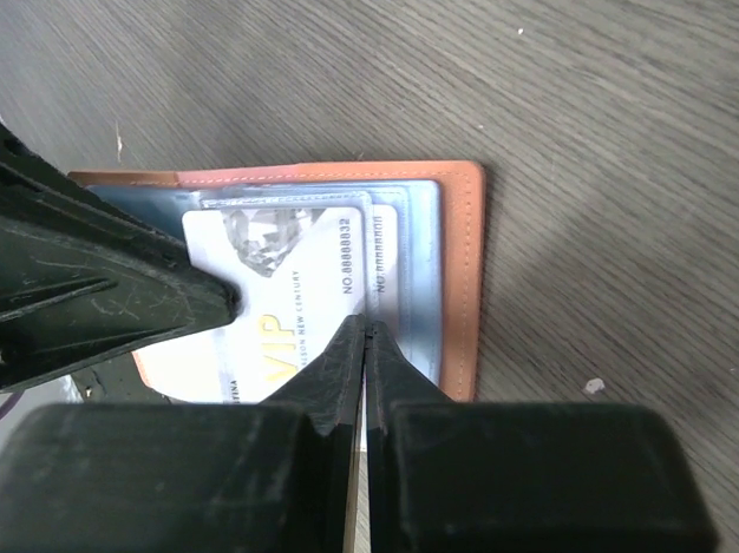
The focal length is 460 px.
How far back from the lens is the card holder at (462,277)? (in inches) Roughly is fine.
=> 5in
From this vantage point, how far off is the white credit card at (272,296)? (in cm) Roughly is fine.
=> 15cm
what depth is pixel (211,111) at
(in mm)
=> 210mm
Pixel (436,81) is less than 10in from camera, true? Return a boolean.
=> true
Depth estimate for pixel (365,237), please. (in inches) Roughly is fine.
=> 5in
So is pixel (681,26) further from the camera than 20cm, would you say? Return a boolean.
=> false
